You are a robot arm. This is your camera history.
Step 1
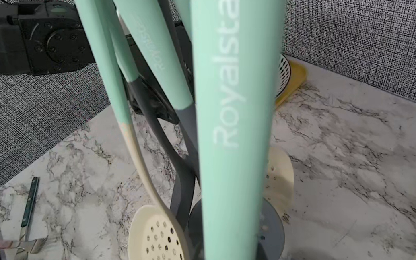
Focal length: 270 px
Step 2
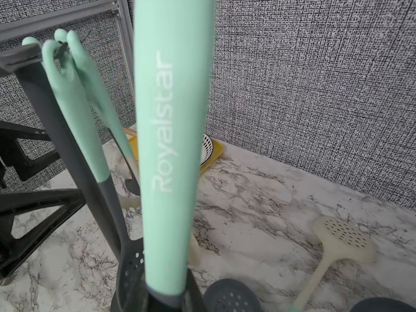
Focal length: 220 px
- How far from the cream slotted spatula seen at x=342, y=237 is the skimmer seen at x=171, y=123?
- 50.3 centimetres
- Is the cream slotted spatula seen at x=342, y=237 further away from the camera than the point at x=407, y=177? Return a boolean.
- false
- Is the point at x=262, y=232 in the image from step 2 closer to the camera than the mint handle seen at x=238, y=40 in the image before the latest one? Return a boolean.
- false
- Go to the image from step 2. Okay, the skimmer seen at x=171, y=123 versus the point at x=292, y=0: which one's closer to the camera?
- the skimmer seen at x=171, y=123
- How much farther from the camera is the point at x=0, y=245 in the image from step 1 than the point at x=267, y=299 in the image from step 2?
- 17.4 centimetres
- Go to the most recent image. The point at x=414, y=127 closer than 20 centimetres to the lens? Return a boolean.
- false
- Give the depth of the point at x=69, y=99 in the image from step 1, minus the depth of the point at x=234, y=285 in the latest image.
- 39.6 centimetres
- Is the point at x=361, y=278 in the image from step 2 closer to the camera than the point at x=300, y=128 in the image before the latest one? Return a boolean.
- true
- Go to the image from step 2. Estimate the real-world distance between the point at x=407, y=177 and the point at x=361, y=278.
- 23.2 centimetres
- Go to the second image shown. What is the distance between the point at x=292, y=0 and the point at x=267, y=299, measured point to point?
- 54.1 centimetres
